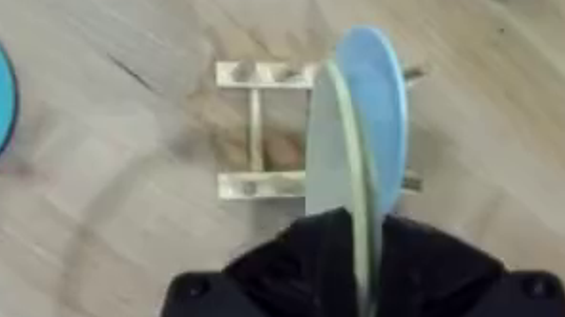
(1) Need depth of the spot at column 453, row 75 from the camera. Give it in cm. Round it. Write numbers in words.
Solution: forty-seven centimetres
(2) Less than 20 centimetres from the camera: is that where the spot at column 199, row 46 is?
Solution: no
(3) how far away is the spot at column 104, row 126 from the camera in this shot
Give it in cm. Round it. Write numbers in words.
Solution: forty-four centimetres
